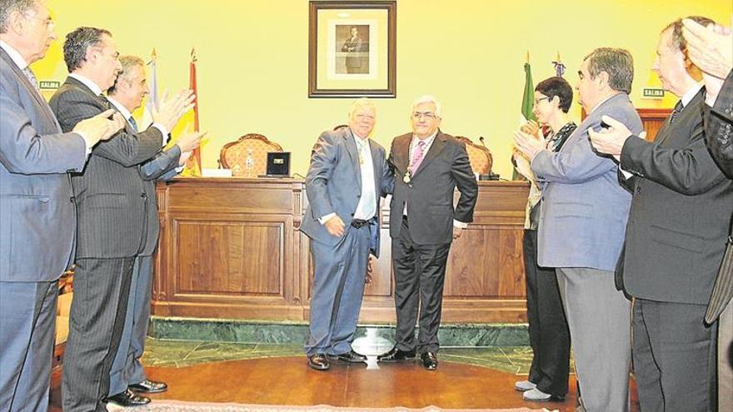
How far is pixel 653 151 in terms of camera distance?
203 cm

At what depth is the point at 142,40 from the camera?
20.3 feet

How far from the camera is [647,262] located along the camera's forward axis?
6.84 ft

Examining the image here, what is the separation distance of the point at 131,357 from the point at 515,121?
4088 millimetres

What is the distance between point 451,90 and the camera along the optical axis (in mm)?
6137

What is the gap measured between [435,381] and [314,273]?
3.17ft

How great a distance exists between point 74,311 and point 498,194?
2.82 m

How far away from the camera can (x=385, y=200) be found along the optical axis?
15.0 ft

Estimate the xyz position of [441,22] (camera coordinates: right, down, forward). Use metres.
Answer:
(0.66, -1.63, 6.11)

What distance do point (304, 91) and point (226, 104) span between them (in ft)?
2.34

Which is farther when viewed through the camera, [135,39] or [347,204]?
[135,39]

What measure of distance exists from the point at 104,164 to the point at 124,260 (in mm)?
397

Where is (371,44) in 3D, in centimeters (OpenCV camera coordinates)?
(5, -143, 608)

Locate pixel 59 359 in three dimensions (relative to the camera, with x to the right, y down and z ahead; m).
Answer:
(-1.47, 0.74, 3.28)

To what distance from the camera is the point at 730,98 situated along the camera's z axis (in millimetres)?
1578

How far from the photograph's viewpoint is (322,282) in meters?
4.00

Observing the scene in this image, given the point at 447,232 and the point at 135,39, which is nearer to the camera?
the point at 447,232

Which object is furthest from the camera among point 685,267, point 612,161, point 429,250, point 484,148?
point 484,148

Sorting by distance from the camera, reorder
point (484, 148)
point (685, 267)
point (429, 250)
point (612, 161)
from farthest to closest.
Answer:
point (484, 148)
point (429, 250)
point (612, 161)
point (685, 267)

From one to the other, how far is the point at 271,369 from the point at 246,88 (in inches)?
122

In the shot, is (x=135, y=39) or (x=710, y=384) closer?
(x=710, y=384)

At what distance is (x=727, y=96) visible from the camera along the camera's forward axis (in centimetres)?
158

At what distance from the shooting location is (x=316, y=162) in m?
3.99
